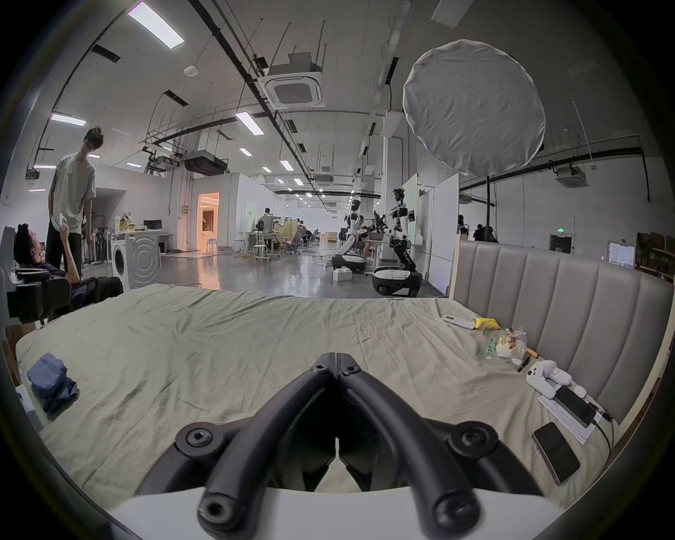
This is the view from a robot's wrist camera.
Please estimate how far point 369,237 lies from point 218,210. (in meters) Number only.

5.612

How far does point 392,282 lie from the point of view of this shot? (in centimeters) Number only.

260.6

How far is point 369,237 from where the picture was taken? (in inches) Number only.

158.6

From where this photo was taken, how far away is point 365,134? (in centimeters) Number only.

578.0

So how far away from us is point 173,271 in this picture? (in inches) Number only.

139.3

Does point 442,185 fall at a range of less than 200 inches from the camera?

yes

